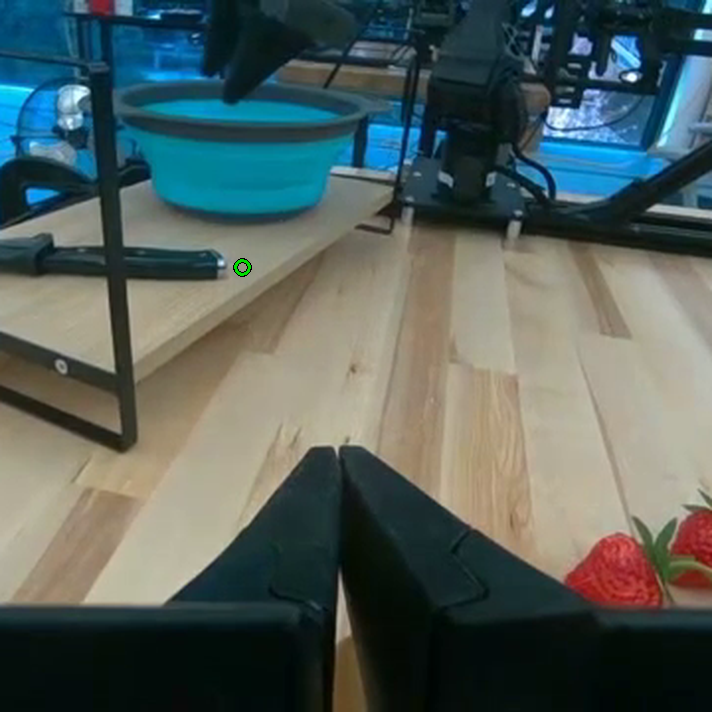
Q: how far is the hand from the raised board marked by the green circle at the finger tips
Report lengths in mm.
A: 324
